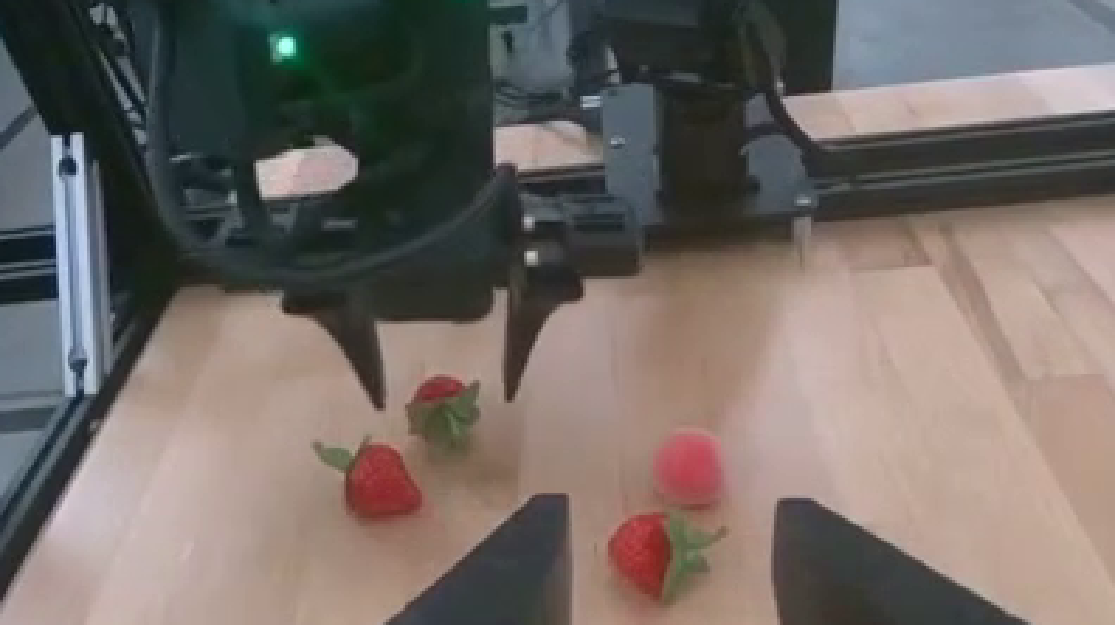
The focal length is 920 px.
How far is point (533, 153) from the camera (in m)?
0.683
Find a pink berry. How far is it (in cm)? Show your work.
Location: (688, 460)
Edge pixels: (688, 429), (688, 505)
Size in pixels = 505 − 429 = 76 px
Actual size ≈ 3.3 cm
Distance = focal length × actual size / size in pixels = 920 × 3.3 / 76 = 39.9 cm
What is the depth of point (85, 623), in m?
0.390
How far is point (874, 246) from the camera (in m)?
0.549
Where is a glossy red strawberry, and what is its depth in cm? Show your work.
Location: (446, 403)
Edge pixels: (433, 443), (451, 378)
Size in pixels = √((451 − 433)² + (443 − 378)²) = 67 px
Actual size ≈ 3.3 cm
Distance = focal length × actual size / size in pixels = 920 × 3.3 / 67 = 45.3 cm
